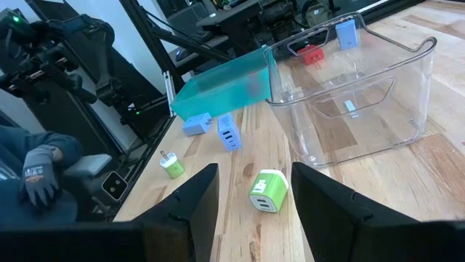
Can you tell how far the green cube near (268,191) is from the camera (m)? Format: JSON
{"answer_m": 0.261}

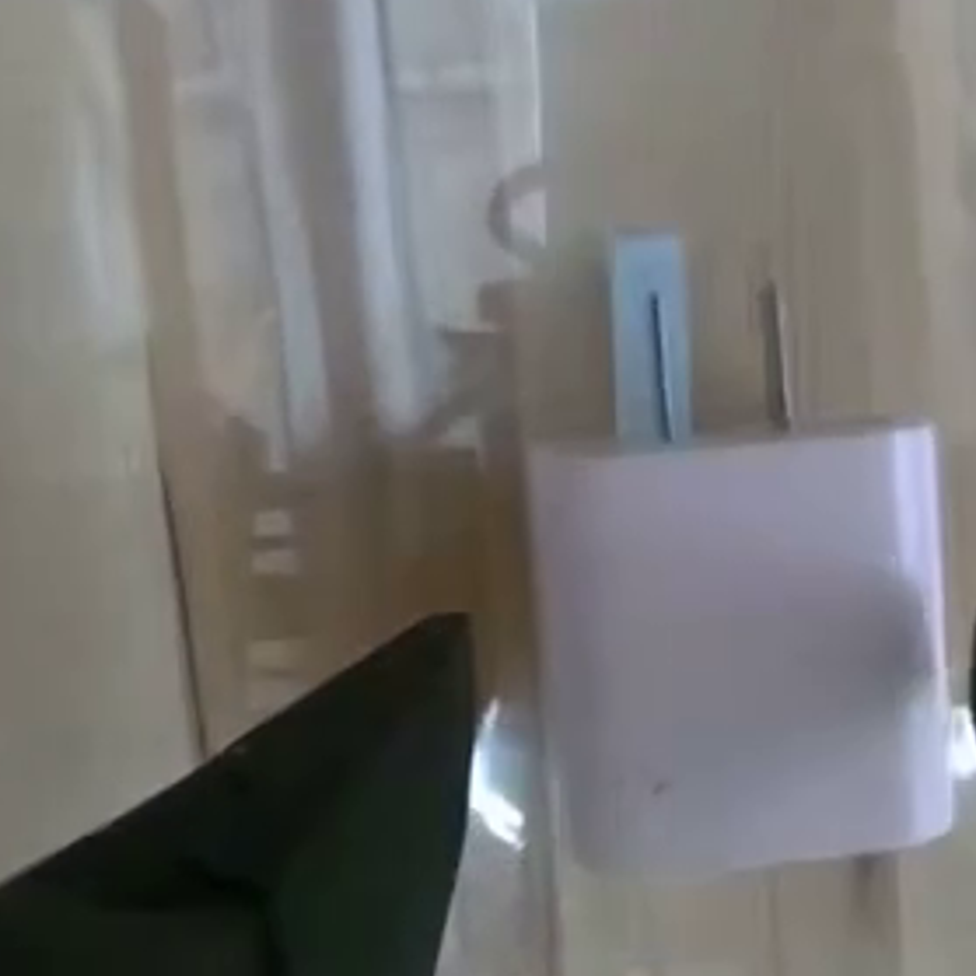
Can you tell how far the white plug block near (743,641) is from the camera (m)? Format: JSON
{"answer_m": 0.117}

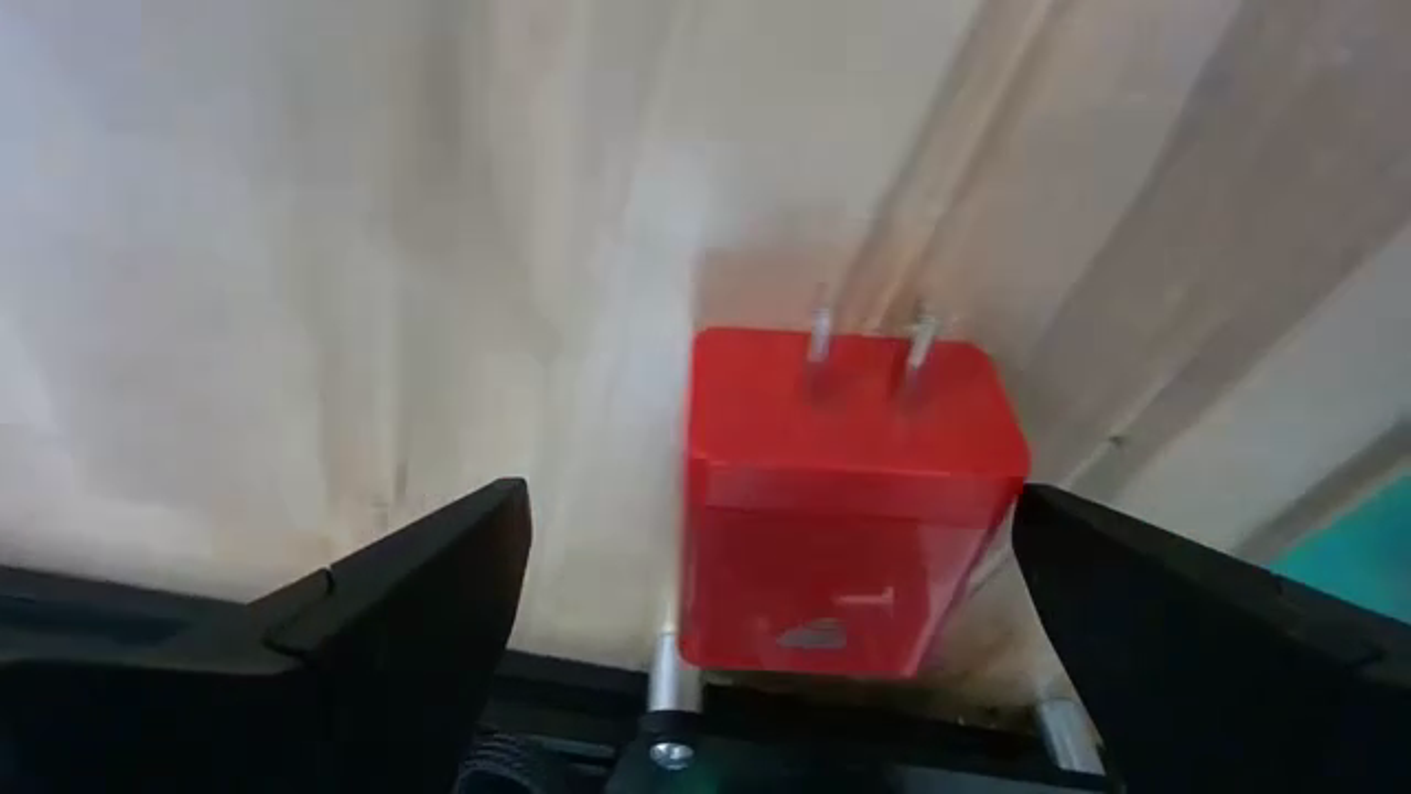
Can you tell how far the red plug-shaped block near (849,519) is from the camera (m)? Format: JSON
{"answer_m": 0.101}

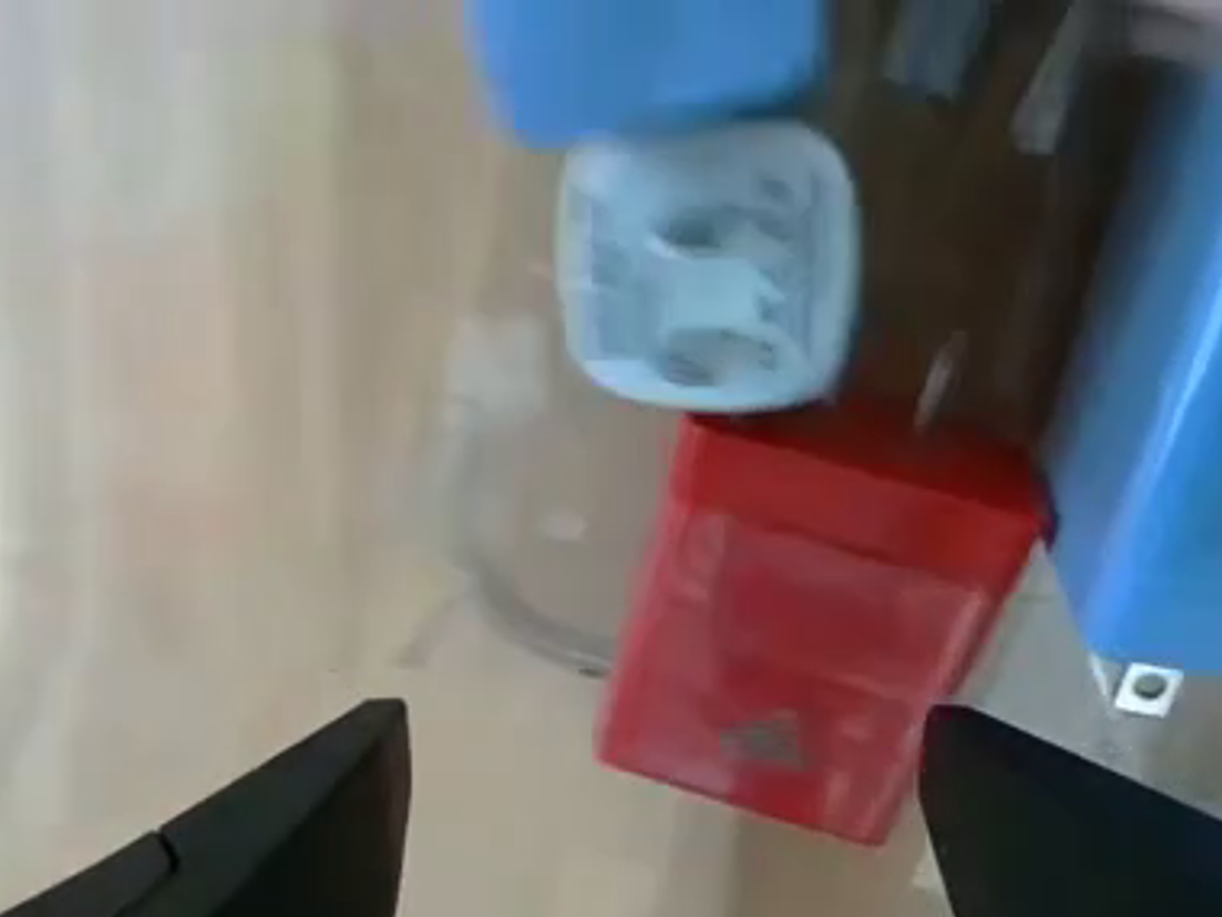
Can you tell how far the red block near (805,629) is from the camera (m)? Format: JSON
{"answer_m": 0.139}

